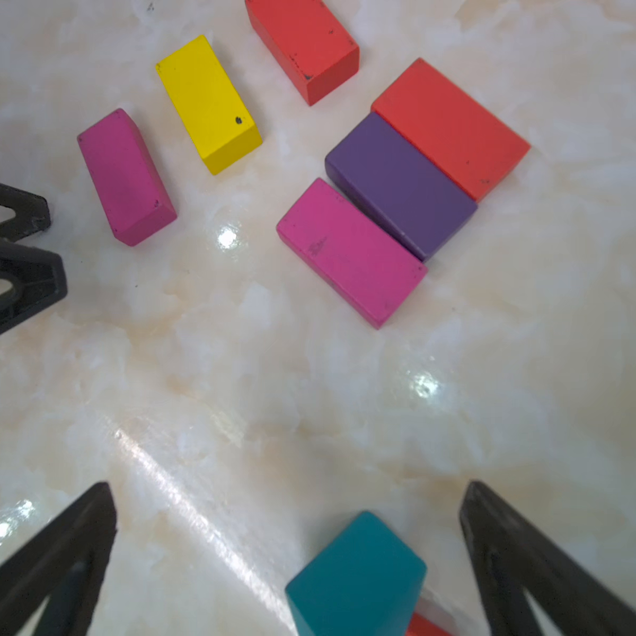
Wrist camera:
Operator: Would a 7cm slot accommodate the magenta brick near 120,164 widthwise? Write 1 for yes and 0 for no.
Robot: 1
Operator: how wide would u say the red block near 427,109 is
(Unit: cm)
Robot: 3.0cm.
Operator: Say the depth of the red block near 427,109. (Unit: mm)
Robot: 151mm.
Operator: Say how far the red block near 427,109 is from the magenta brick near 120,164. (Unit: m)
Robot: 0.144m.
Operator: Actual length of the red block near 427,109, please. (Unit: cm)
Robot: 6.0cm.
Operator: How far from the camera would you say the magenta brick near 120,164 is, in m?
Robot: 0.174m.
